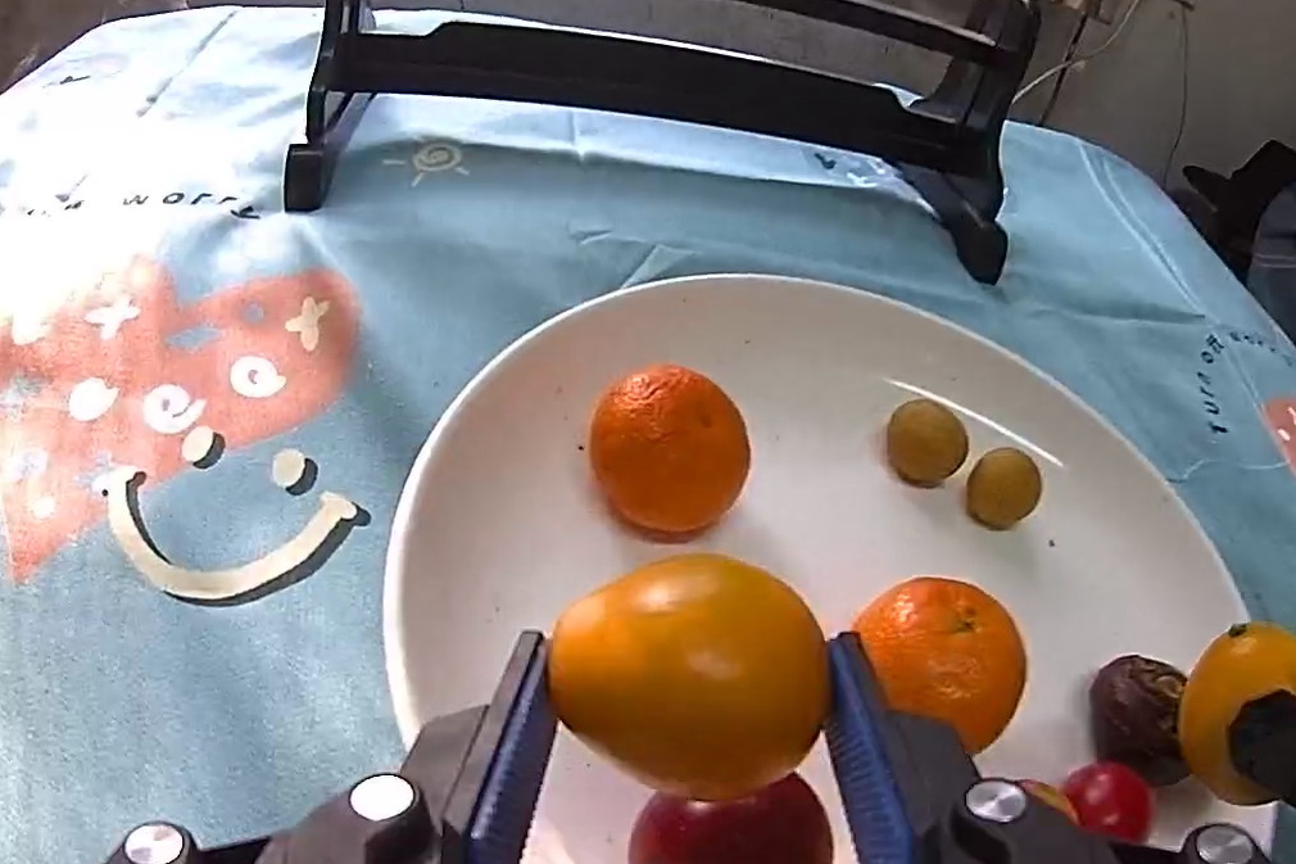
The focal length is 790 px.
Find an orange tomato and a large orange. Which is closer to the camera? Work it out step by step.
Orange tomato: pixel (689, 668), depth ~ 10.1 cm
Large orange: pixel (946, 651), depth ~ 16.9 cm
Comparison: 10.1 < 16.9
Answer: orange tomato
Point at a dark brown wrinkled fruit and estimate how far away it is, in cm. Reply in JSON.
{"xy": [1138, 691], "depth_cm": 18.9}
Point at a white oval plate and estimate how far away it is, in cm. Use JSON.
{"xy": [504, 529], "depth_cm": 19.7}
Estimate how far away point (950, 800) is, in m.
0.079
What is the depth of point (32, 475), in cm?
17.1
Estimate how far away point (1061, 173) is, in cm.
54.8
